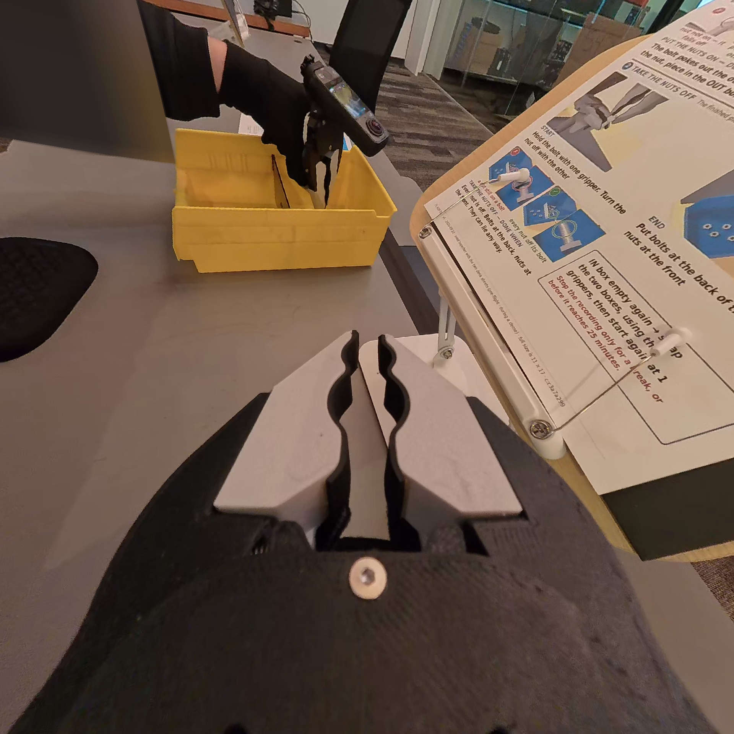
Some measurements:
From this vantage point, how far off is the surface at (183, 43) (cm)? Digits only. 35.0
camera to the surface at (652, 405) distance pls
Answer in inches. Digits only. 6.6
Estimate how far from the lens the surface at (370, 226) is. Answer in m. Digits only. 0.445
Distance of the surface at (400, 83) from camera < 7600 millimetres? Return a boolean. true
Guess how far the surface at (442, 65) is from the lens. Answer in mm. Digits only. 4056
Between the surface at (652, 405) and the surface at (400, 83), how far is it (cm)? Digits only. 500.3
